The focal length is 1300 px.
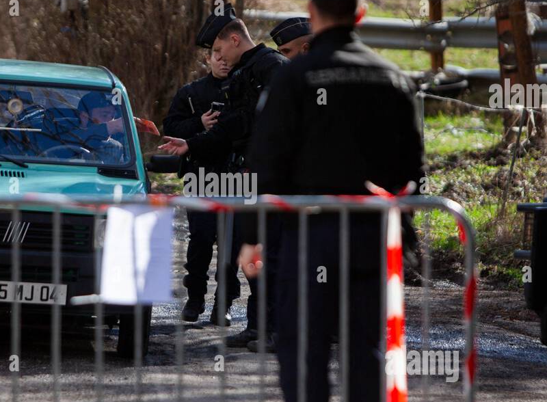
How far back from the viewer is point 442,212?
13158 mm

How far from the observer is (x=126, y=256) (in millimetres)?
5411

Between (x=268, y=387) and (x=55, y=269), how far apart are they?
2.45 metres

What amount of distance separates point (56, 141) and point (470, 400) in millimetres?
4363

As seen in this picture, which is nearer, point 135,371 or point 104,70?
point 135,371

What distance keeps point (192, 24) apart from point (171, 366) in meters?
9.59

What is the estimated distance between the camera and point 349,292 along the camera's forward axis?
5.03 meters

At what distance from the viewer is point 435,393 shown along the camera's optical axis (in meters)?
7.50

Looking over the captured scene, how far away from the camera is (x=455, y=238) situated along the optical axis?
12.4 m

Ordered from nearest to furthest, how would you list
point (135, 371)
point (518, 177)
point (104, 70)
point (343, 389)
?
point (343, 389) → point (135, 371) → point (104, 70) → point (518, 177)

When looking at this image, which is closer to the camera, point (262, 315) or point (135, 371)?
point (262, 315)

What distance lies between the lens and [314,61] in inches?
196

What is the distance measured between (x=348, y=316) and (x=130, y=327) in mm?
3048

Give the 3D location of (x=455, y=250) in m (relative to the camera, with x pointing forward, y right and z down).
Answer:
(12.09, 1.67, 0.46)

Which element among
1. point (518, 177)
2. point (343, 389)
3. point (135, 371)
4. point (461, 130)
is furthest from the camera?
point (461, 130)

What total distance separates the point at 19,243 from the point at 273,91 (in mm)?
2770

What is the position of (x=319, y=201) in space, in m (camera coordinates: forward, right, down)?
(4.95, 0.17, 0.00)

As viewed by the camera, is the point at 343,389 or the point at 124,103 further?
the point at 124,103

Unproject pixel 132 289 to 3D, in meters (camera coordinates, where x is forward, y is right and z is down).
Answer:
(5.44, -0.59, 0.37)

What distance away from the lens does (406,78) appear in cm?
520

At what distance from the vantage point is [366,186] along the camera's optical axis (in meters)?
5.07

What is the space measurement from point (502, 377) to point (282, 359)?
10.9 ft

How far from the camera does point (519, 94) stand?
46.6ft
